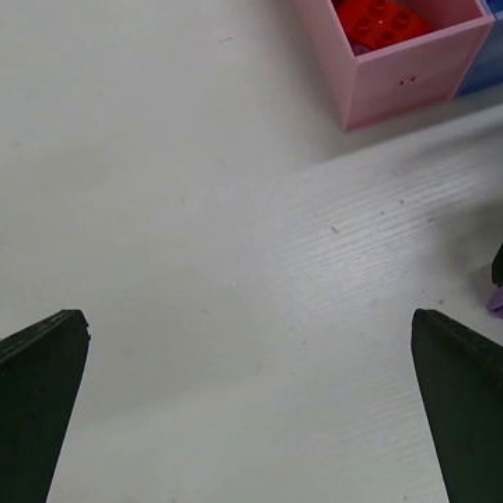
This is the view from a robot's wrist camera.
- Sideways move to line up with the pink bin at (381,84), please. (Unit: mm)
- Right by 70 millimeters
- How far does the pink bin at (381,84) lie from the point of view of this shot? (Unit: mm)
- 299 millimeters
